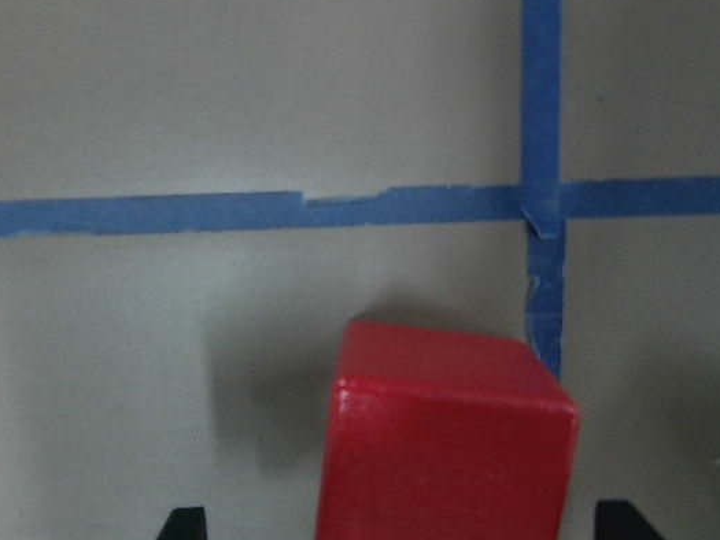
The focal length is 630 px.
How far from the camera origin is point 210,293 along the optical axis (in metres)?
0.166

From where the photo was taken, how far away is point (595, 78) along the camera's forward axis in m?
0.156

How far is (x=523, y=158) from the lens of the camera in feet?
0.523

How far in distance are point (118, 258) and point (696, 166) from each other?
0.148 m

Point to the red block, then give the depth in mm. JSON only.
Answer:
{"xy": [446, 468], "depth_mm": 123}

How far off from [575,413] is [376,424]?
0.038 m

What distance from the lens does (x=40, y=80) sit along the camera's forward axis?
15.8 cm

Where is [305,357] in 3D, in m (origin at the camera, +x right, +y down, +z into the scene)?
(-0.015, 0.023, 0.169)

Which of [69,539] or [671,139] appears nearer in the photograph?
[671,139]

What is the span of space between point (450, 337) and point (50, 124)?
4.51 inches

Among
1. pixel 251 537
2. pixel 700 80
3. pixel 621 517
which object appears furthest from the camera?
pixel 251 537

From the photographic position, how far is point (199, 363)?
0.169 m

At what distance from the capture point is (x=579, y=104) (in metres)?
0.157

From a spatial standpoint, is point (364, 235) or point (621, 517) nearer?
point (621, 517)

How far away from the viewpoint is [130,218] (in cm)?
16.3

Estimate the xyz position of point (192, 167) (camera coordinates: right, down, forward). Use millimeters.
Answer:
(-42, -26, 161)

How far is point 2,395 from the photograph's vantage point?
0.563ft

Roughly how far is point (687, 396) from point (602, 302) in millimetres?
35
